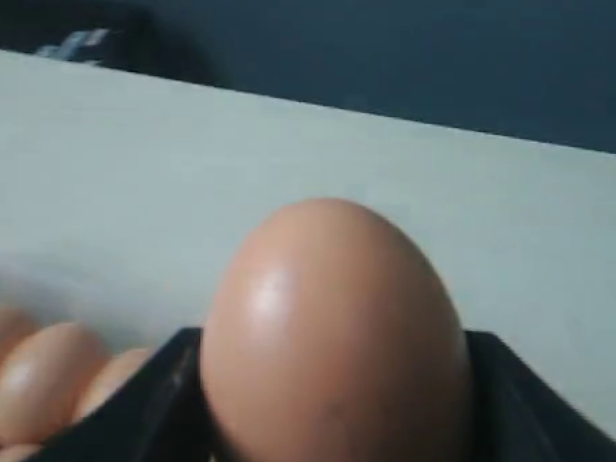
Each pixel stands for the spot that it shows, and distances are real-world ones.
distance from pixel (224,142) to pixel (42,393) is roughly two hundred five millimetres
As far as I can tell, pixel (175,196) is four hundred twenty-two millimetres from the camera.
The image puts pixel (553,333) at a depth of three hundred thirty-six millimetres.
